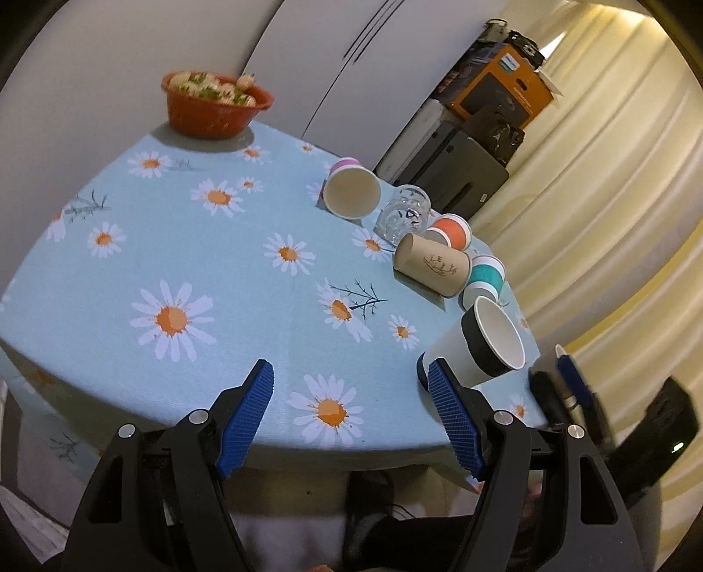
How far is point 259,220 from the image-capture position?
26.9cm

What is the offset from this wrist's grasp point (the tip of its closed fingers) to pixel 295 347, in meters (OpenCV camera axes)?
(-0.044, 0.007, 0.075)

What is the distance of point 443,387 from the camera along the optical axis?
0.323 ft

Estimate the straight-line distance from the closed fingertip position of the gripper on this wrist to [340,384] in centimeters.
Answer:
8.5

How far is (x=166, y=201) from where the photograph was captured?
21.2 cm

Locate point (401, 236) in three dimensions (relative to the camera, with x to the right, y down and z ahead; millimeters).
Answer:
(70, -82, 376)

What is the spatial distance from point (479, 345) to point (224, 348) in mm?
192

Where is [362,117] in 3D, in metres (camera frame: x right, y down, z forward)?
(0.055, -1.034, 1.350)

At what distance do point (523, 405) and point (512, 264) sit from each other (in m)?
0.97

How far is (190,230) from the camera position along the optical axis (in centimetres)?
21.2

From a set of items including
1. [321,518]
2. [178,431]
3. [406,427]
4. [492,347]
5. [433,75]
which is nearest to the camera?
[178,431]

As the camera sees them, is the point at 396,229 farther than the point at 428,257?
Yes

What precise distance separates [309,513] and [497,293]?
1.858ft

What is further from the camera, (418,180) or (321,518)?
(418,180)

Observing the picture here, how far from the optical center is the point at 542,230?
38.64 inches

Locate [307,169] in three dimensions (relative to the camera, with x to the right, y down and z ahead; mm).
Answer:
(-73, -200, 399)

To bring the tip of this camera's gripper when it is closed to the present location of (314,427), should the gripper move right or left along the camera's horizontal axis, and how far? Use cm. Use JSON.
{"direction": "left", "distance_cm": 2.6}

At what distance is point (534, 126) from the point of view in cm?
103.1

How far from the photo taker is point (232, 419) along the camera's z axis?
0.244 ft

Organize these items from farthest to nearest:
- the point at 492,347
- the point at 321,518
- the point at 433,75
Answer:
the point at 433,75
the point at 321,518
the point at 492,347

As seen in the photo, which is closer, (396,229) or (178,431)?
(178,431)

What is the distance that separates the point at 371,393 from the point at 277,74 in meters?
1.62

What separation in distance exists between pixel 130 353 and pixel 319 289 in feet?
0.58

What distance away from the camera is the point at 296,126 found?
1367mm

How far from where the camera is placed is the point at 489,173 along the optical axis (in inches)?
44.27

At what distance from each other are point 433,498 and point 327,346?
2.300 feet

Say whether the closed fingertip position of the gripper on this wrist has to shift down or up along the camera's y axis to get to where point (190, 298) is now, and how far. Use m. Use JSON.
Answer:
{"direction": "up", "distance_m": 0.031}
